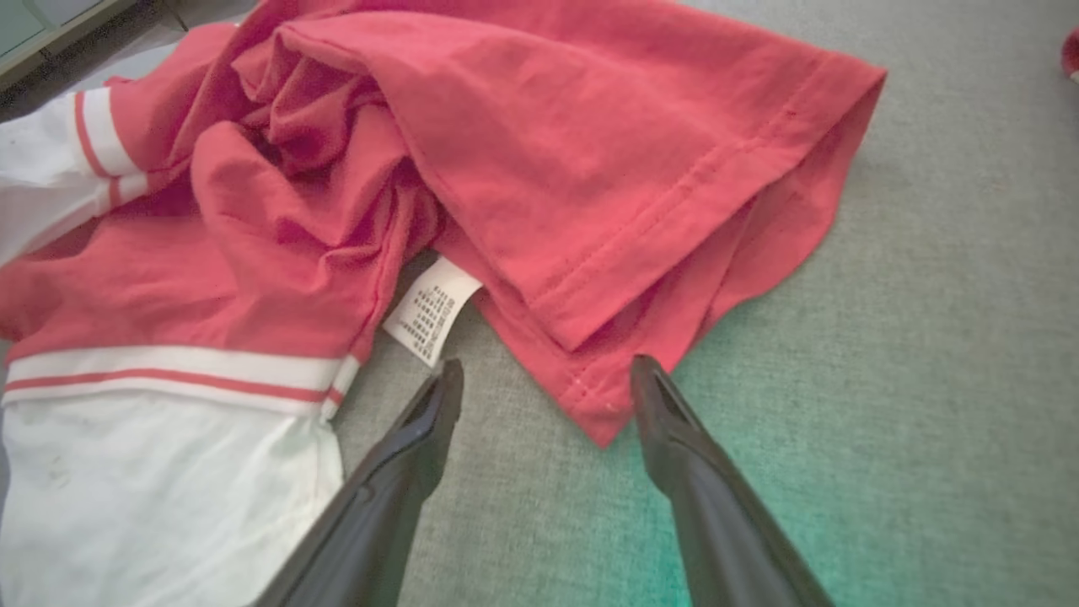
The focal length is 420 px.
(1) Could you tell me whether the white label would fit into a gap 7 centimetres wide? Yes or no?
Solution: Yes.
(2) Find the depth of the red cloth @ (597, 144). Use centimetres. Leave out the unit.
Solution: 11.8
